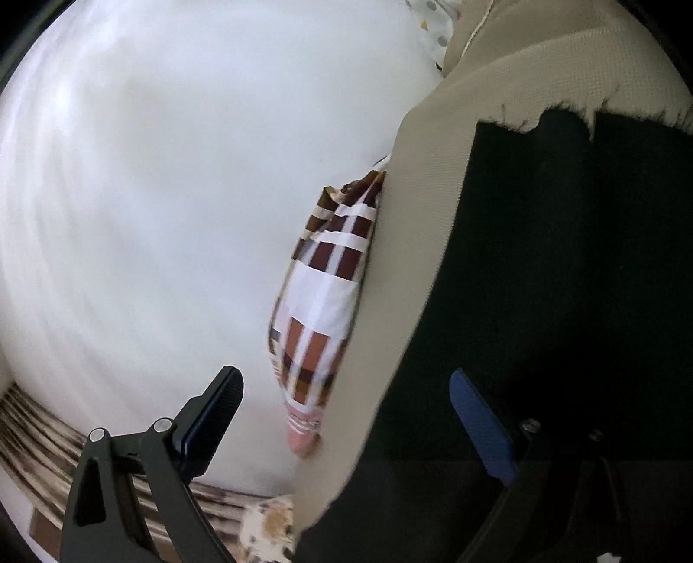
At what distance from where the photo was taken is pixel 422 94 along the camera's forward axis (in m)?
0.486

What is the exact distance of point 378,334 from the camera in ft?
1.209

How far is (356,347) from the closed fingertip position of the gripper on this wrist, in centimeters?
31.7

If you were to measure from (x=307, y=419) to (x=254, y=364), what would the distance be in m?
0.281

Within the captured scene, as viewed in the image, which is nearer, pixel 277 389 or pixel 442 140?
pixel 442 140

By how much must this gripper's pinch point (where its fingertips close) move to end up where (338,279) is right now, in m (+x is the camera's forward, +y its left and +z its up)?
(0.340, 0.011, 0.062)

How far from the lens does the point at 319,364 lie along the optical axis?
49.6cm

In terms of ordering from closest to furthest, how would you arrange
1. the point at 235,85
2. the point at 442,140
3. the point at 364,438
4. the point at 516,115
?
the point at 516,115, the point at 442,140, the point at 364,438, the point at 235,85

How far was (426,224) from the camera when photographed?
11.35 inches

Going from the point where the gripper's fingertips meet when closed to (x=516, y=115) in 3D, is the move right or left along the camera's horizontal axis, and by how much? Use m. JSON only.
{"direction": "right", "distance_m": 0.138}

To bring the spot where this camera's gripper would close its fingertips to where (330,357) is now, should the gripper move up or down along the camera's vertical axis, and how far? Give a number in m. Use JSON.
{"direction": "down", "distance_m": 0.084}

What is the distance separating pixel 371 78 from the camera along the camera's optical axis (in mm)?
465

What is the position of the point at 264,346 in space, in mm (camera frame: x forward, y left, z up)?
(718, 223, -147)

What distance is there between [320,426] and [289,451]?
1.744 ft

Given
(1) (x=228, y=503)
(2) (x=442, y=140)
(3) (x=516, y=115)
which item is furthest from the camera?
(1) (x=228, y=503)

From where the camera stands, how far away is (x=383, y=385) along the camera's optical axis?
1.035ft

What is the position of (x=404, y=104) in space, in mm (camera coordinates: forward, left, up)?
(496, -140, 441)

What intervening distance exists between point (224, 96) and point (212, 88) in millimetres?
45

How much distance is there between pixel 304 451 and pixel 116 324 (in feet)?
2.365

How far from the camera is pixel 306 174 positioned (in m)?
0.552

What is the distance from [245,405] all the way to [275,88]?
93.0 cm

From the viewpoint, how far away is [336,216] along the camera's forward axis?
50.1 centimetres

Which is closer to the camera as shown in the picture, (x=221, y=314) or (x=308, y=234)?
(x=308, y=234)

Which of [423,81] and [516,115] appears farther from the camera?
[423,81]

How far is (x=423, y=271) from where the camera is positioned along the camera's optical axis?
28.0 centimetres

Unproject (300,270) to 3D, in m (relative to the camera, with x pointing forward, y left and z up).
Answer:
(0.548, 0.090, 0.049)

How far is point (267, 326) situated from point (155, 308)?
0.352 m
